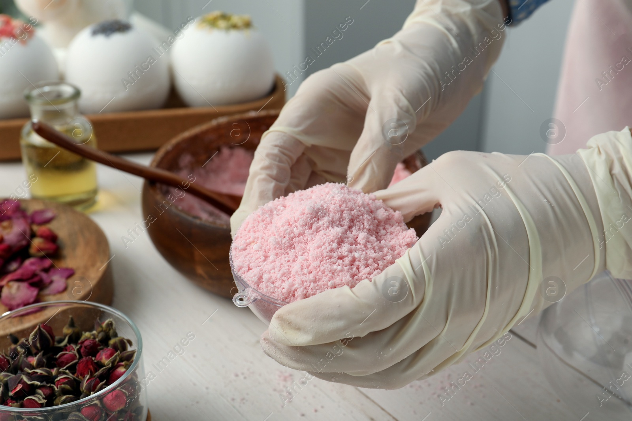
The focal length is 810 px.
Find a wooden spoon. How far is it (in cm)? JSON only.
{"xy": [139, 170], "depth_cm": 43.9}
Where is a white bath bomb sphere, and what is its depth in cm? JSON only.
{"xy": [117, 68], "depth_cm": 54.0}
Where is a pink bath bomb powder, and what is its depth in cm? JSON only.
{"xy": [318, 242], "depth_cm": 32.6}
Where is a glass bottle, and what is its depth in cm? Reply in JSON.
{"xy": [53, 158], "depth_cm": 48.9}
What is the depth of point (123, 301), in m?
0.432
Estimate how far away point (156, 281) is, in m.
0.444
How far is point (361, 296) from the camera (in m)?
0.314
